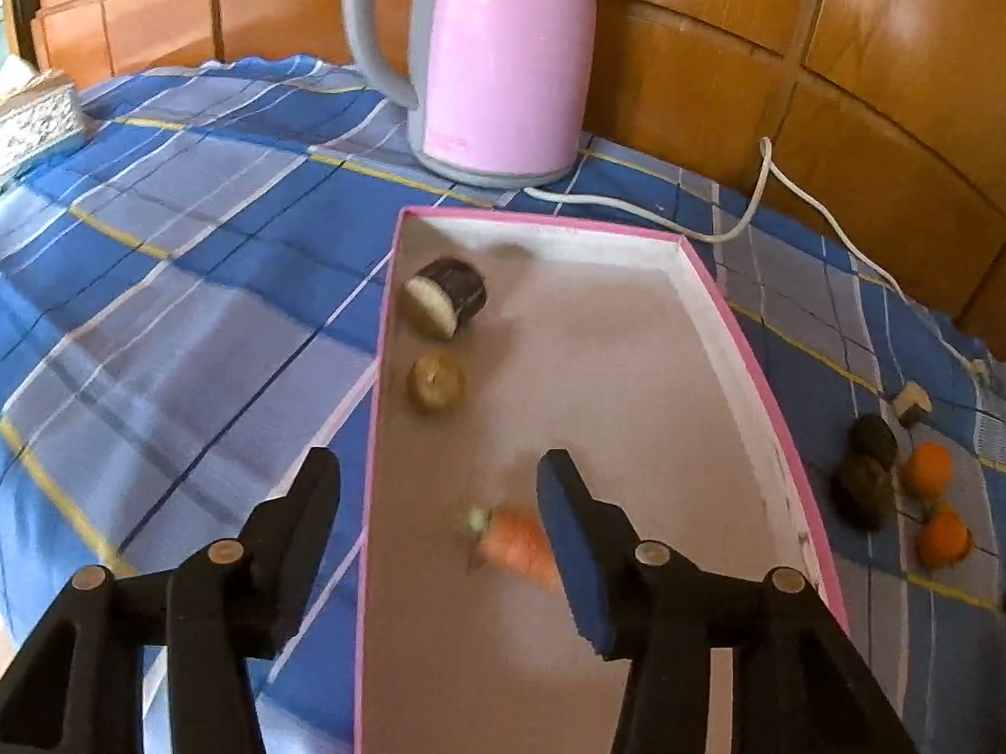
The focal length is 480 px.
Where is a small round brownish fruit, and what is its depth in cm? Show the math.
Location: (438, 380)
Edge pixels: (436, 349), (436, 413)
Apparent span = 413 − 349 = 64 px
Physical span ≈ 2.8 cm
Distance = focal length × physical span / apparent span = 480 × 2.8 / 64 = 21.0 cm
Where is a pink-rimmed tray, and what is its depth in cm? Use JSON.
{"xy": [759, 392], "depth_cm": 20.5}
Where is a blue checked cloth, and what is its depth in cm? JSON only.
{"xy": [143, 288], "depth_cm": 26.8}
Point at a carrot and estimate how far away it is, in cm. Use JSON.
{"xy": [515, 544], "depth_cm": 15.8}
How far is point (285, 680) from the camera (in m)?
0.131
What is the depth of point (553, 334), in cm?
25.6
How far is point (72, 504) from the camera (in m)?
0.162
